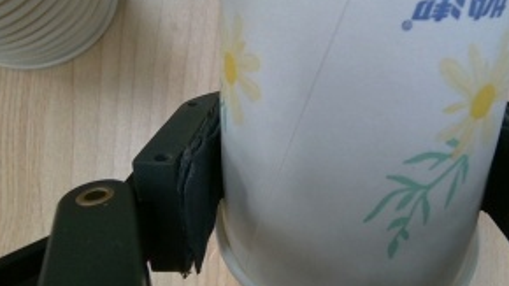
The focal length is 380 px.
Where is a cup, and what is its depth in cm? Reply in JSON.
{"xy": [357, 121], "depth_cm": 5.2}
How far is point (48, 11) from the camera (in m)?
0.13
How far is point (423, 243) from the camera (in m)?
0.06
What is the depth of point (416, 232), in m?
0.06
